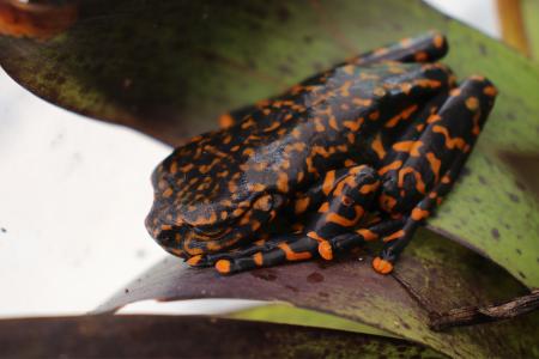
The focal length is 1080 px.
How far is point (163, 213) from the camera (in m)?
0.105
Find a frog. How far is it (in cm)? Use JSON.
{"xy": [323, 164], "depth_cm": 11.1}
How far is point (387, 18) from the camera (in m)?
0.126
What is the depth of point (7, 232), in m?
0.109
